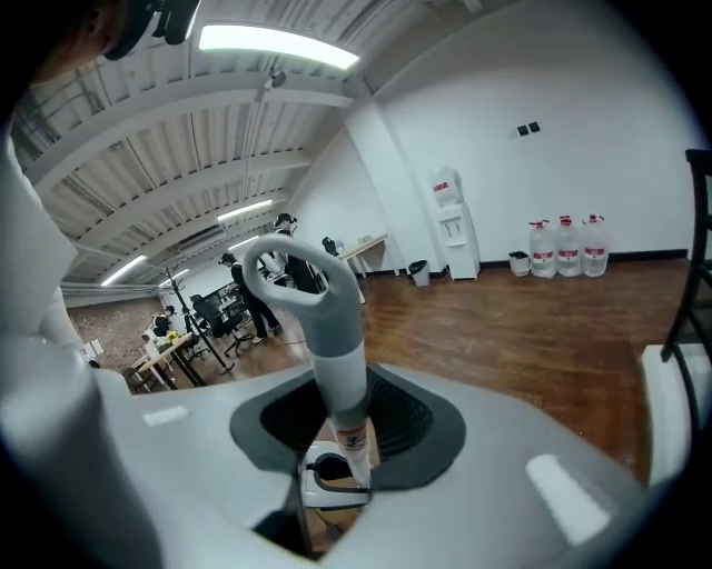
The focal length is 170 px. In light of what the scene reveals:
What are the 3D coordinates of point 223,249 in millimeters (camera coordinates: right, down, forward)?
(-3914, -961, 4296)

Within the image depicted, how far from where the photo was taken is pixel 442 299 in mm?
1667

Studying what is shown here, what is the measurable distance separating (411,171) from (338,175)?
4.726ft

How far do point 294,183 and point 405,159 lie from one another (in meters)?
3.10

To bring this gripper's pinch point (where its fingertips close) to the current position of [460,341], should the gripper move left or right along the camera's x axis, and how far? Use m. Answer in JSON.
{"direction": "right", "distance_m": 0.802}

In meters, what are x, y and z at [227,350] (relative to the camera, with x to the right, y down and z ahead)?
(-2.251, 1.248, 2.485)

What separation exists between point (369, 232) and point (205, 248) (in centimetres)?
475.4

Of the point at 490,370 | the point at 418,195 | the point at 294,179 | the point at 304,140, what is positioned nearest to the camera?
the point at 490,370

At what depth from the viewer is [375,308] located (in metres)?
2.15

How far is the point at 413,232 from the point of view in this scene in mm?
2079

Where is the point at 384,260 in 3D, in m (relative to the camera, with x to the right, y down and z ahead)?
(0.562, -0.371, 2.961)

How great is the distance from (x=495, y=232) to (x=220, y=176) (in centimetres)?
413.8

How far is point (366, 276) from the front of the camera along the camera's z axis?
3534 millimetres

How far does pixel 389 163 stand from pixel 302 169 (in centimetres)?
245.0

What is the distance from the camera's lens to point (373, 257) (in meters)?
3.12

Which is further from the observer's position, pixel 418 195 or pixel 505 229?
pixel 418 195

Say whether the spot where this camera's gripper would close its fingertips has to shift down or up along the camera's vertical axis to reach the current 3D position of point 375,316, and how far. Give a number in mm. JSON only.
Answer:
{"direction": "down", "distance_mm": 364}

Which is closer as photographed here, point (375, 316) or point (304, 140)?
point (375, 316)

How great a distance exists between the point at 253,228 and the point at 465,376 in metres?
5.75

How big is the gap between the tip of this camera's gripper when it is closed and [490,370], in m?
1.16

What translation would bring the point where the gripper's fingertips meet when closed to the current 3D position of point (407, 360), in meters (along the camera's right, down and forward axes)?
(0.421, 0.547, 1.061)

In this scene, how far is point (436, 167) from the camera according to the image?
1.52 meters

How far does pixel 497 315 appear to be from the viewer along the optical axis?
110.0 centimetres

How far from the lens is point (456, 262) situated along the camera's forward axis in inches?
70.38

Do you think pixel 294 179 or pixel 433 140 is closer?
pixel 433 140

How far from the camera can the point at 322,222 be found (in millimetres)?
3734

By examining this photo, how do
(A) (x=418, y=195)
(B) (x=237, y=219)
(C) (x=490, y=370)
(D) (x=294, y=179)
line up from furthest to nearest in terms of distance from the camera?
(B) (x=237, y=219) > (D) (x=294, y=179) > (A) (x=418, y=195) > (C) (x=490, y=370)
